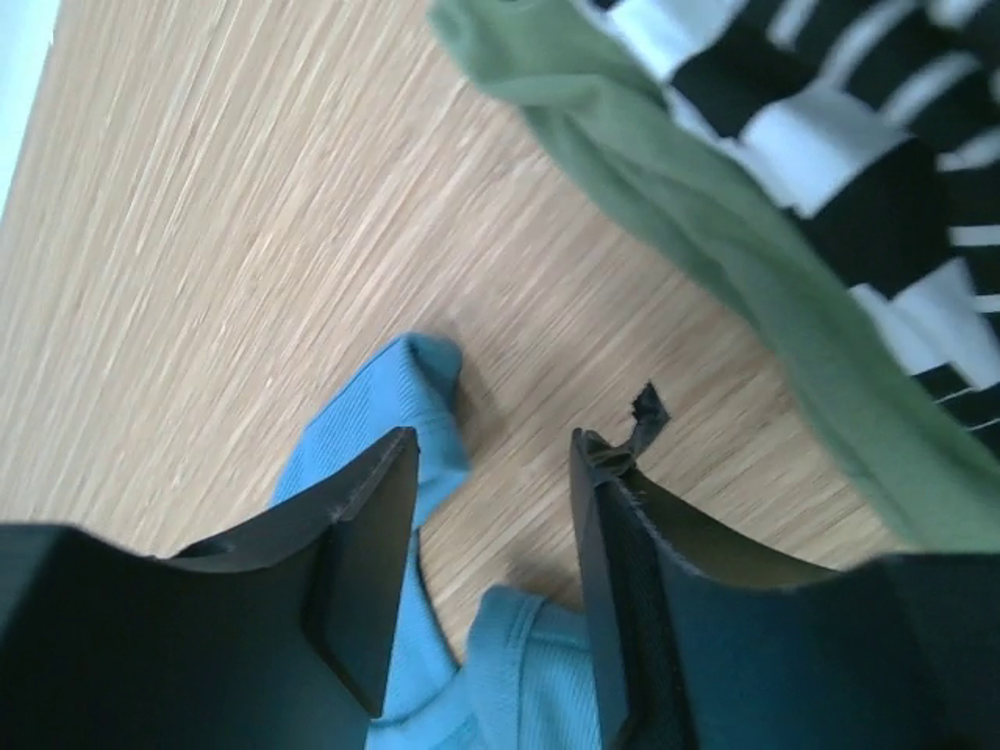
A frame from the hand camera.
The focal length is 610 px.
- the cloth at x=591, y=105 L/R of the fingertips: Right.
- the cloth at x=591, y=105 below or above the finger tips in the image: Above.
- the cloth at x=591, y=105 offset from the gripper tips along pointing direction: 51 millimetres.
